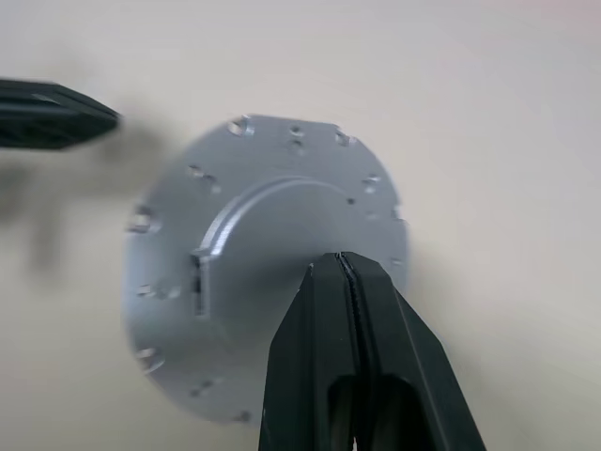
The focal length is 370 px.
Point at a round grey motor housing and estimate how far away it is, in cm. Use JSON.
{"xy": [268, 194], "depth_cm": 9.5}
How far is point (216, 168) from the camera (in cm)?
9.2
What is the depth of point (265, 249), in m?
0.094
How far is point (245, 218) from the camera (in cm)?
9.2
